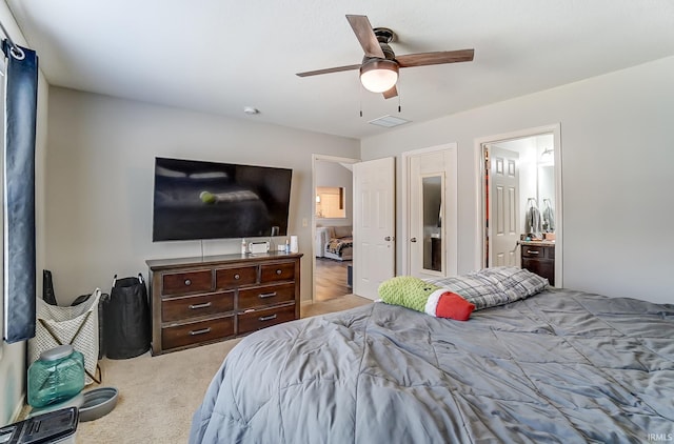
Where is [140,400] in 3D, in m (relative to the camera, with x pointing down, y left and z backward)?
(1.25, 1.37, -2.25)

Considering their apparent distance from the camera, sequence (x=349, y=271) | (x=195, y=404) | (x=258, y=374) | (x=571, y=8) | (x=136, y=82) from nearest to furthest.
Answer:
(x=258, y=374), (x=571, y=8), (x=195, y=404), (x=136, y=82), (x=349, y=271)

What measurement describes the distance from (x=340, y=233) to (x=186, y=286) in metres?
6.59

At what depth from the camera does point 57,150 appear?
2982mm

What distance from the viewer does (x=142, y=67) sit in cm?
260

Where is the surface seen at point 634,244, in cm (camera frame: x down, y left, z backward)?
(19, -243, -263)

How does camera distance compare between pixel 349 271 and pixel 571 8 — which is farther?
pixel 349 271

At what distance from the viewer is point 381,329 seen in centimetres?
148

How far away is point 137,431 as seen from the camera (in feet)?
6.32

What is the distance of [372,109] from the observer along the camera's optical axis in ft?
12.0

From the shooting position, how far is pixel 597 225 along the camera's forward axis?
9.26 feet

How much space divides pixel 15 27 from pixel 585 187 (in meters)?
4.36

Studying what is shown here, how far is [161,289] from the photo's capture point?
2.95 meters

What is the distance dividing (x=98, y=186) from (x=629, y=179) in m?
4.77

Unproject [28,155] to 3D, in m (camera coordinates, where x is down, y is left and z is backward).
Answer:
(-0.37, 1.69, -1.76)

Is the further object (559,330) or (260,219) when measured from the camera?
(260,219)

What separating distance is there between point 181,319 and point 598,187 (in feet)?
13.0

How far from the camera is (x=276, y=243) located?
14.1 feet

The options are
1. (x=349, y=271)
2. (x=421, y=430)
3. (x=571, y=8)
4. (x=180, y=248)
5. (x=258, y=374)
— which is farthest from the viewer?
(x=349, y=271)

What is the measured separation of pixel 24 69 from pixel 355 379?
2.29 metres

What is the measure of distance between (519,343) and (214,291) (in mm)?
2730

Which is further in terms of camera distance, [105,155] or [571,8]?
[105,155]

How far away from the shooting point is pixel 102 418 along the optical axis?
2.06 m
